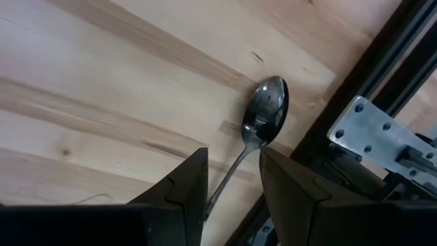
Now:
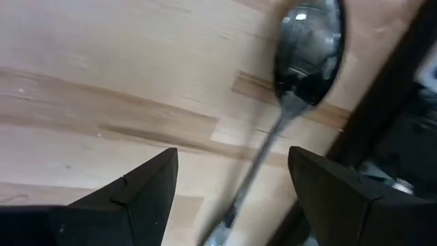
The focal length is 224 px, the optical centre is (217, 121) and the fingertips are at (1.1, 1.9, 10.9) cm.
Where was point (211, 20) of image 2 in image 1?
[211, 94]
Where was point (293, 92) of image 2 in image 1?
[255, 133]
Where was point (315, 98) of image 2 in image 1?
[269, 138]
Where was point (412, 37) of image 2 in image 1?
[328, 111]
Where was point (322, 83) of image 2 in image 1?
[275, 127]
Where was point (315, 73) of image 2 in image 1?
[271, 120]
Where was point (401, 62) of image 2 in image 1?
[322, 124]
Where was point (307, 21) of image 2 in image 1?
[267, 91]
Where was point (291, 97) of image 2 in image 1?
[254, 136]
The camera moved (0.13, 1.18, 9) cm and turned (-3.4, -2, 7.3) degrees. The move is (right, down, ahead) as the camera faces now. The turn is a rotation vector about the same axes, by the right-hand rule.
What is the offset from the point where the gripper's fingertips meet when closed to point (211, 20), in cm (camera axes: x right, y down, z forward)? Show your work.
Match in image 1: (211, 94)
Lens distortion: small
With the camera's turn undone = (211, 94) rotated by (3.4, 2, -7.3) degrees = (215, 81)
Disparity in y = 81 - 20 = 61 px
Pixels from centre = 81 - 121 = -40 px
Depth = (focal length * move down - pixels from centre * move ahead) / disparity = (224 * 1.18 - (-40) * 9) / 61 = (264.32 - (-360)) / 61 = 624.32 / 61 = 10.2 cm
Right of the camera = (x - centre x) * depth / focal length = (211 - 217) * 10.2 / 224 = -0.3 cm
Down from the camera = (y - centre y) * depth / focal length = (20 - 121) * 10.2 / 224 = -4.6 cm
Offset = (right, down, depth) - fingertips = (-0.3, -4.6, 10.2) - (1.1, 1.9, 10.9) = (-1.4, -6.5, -0.7) cm
Between the fingers? no
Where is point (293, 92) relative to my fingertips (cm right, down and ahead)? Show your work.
Match in image 1: (255, 133)
Lens distortion: small
With the camera's turn undone = (255, 133) rotated by (3.4, 2, -7.3) degrees = (263, 114)
Disparity in x = 263 - 293 = -30 px
Pixels from centre = 263 - 217 = 46 px
Depth = (focal length * move right - pixels from centre * move ahead) / disparity = (224 * 0.13 - 46 * 9) / (-30) = (29.12 - 414) / (-30) = -384.88 / (-30) = 12.8 cm
Right of the camera = (x - centre x) * depth / focal length = (293 - 217) * 12.8 / 224 = 4.3 cm
Down from the camera = (y - centre y) * depth / focal length = (92 - 121) * 12.8 / 224 = -1.7 cm
Offset = (right, down, depth) - fingertips = (4.3, -1.7, 12.8) - (1.1, 1.9, 10.9) = (3.2, -3.6, 1.9) cm
Between the fingers? no
